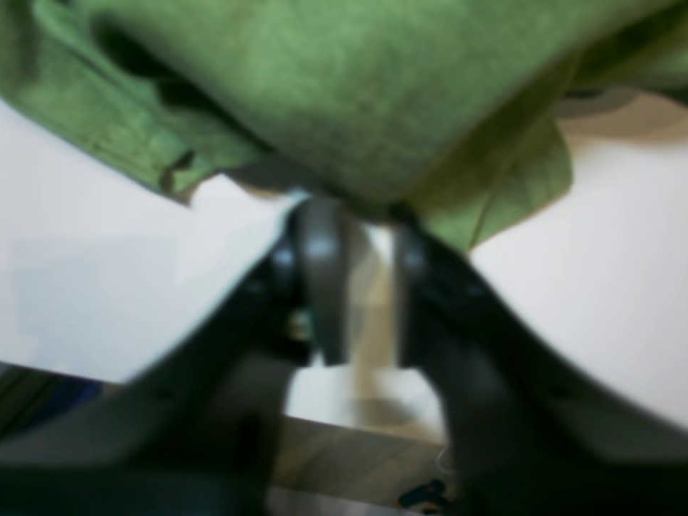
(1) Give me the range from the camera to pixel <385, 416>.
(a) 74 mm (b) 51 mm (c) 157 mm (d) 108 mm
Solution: c
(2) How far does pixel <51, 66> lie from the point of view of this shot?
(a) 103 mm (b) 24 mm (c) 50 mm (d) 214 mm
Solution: a
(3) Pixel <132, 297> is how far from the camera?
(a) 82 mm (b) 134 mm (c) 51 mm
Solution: b
